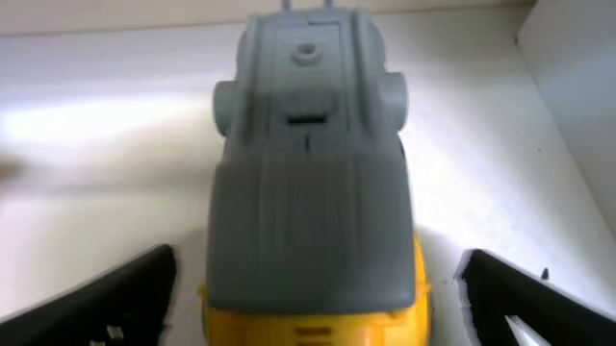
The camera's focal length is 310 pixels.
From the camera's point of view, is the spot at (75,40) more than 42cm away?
no
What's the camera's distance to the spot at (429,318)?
10.3cm
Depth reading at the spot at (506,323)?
8.0cm
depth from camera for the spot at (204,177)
13.4cm
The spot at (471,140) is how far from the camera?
13.5cm
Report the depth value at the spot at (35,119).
15.7cm
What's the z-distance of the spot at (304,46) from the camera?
7.9cm
